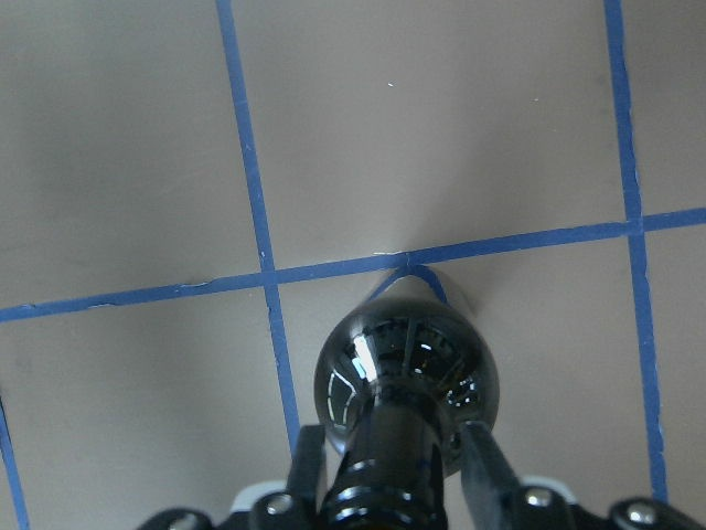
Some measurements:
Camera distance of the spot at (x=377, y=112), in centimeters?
34 cm, roughly.

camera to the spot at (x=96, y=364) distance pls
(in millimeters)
That's 388 mm.

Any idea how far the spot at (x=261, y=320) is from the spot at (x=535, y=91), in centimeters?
Around 24 cm, point to point.

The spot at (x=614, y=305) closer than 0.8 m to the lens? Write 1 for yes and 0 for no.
1

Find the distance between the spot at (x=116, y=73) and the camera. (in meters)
Somewhere near 0.36 m.

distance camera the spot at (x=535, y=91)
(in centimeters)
Roughly 32 cm from the viewpoint.

